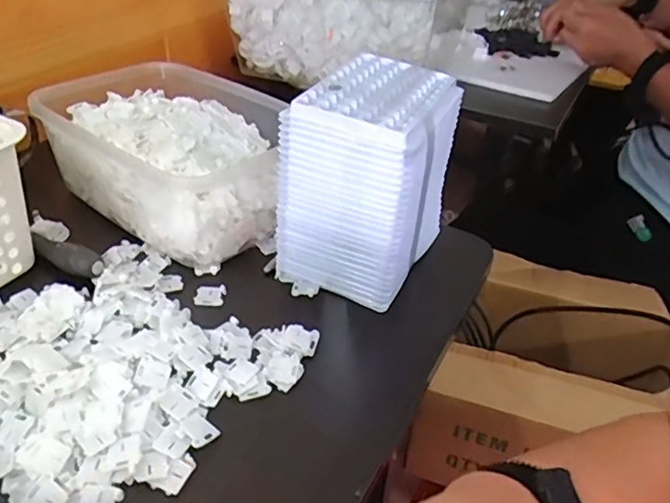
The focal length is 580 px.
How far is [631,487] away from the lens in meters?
0.28

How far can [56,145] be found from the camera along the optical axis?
524 millimetres

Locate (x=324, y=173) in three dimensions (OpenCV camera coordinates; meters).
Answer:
(-0.007, -0.054, 0.402)

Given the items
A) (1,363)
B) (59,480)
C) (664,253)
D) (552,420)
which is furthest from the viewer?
(664,253)

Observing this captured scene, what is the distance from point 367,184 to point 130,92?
0.32 meters

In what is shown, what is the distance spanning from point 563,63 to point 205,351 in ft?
2.75

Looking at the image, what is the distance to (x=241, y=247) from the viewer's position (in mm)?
488

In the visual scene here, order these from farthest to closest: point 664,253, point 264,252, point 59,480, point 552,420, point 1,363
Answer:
point 664,253 → point 552,420 → point 264,252 → point 1,363 → point 59,480

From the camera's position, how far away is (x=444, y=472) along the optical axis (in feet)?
2.14

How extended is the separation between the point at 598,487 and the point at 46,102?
1.702ft

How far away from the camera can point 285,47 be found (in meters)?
0.76

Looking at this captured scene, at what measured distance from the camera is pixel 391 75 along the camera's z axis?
44.4cm

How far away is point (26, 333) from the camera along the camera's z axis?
0.39 metres

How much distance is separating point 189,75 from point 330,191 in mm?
271

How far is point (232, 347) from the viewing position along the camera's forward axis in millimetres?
400

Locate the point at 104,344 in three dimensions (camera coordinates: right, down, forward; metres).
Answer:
(-0.154, 0.062, 0.389)

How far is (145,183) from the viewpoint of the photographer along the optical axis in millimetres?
437

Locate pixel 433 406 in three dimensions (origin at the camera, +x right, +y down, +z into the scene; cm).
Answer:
(10.1, 15.9, 60.1)

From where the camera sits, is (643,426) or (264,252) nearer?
(643,426)

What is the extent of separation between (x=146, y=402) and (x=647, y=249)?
0.79 metres

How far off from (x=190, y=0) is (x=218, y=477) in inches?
23.95

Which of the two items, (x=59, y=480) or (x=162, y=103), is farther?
(x=162, y=103)

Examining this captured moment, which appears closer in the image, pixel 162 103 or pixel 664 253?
pixel 162 103
